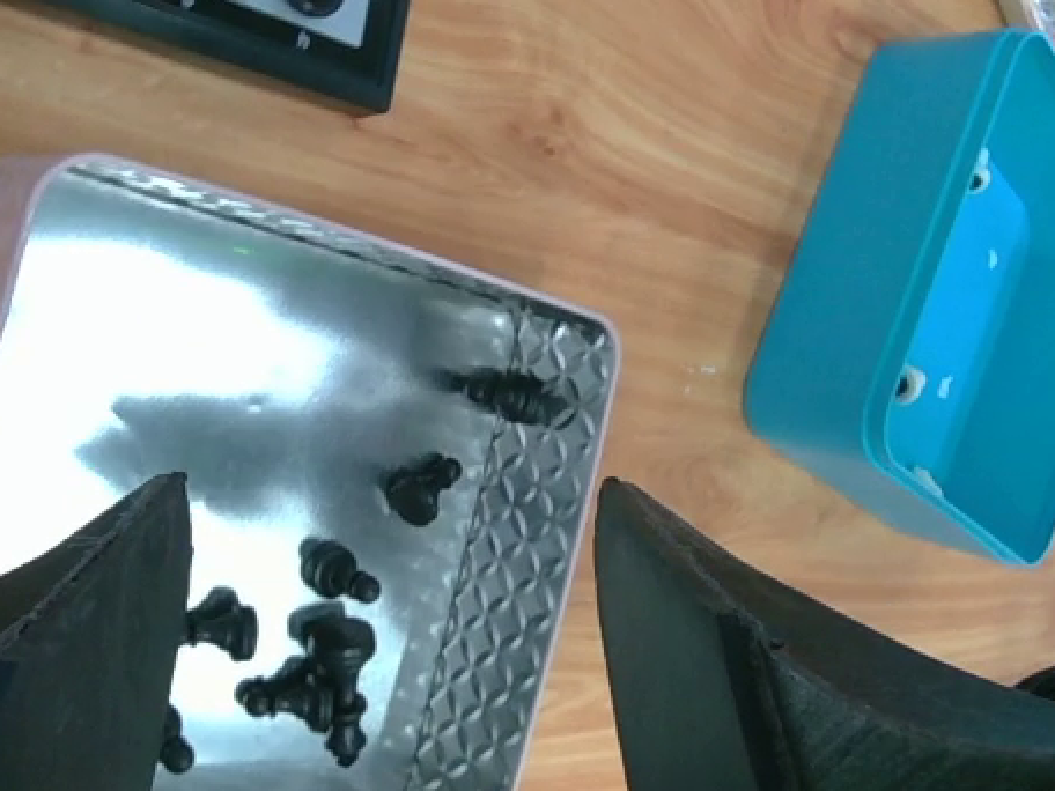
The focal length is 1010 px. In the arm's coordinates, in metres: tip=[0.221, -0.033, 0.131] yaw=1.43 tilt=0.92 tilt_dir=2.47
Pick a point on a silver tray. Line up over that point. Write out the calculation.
Silver tray: pixel (195, 331)
Where the gripper would land: (114, 383)
Offset right in the picture ≈ 0.022 m
Offset up in the picture ≈ 0.012 m
Picture right, in the arm's axes = (cos(yaw), sin(yaw)) = (cos(1.43), sin(1.43)) = (0.140, 0.990)
Picture up, in the arm's axes = (-sin(yaw), cos(yaw)) = (-0.990, 0.140)
Move = offset right * picture right + offset up * picture up = 0.022 * (0.140, 0.990) + 0.012 * (-0.990, 0.140) = (-0.009, 0.023) m
Target = tip + move = (0.221, -0.033) + (-0.009, 0.023) = (0.212, -0.010) m
Length of the move = sqrt((-0.009)^2 + 0.023^2) = 0.025 m
Lined up to begin with (within 0.02 m)? 0.025 >= 0.02, so no
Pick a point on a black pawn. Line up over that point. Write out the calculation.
Black pawn: pixel (412, 486)
Where the gripper would land: (114, 383)
Offset right in the picture ≈ 0.088 m
Offset up in the picture ≈ -0.036 m
Picture right, in the arm's axes = (cos(yaw), sin(yaw)) = (cos(1.43), sin(1.43)) = (0.140, 0.990)
Picture up, in the arm's axes = (-sin(yaw), cos(yaw)) = (-0.990, 0.140)
Move = offset right * picture right + offset up * picture up = 0.088 * (0.140, 0.990) + (-0.036) * (-0.990, 0.140) = (0.048, 0.082) m
Target = tip + move = (0.221, -0.033) + (0.048, 0.082) = (0.269, 0.049) m
Length of the move = sqrt(0.048^2 + 0.082^2) = 0.095 m
Lined up to begin with (within 0.02 m)? 0.095 >= 0.02, so no
